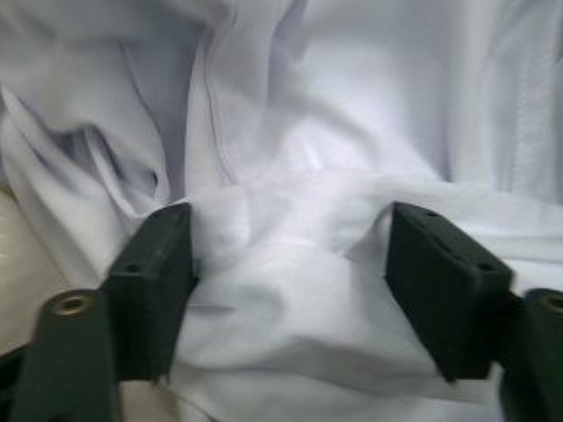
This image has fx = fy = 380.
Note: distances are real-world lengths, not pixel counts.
The Euclidean distance from the spot at pixel (53,317) to the spot at pixel (317,197) measures 7 centimeters.
From the camera, the spot at pixel (317,197) is more distant than the spot at pixel (53,317) by 5 centimeters.
In the depth comparison of the spot at pixel (324,210) and the spot at pixel (136,340), the closer one is the spot at pixel (136,340).
The camera sees the spot at pixel (331,143) at a depth of 12 centimeters.
The estimated depth of the spot at pixel (292,190) from the camera is 11 centimeters.
Measured from the camera, the spot at pixel (384,20) is 12 centimeters away.
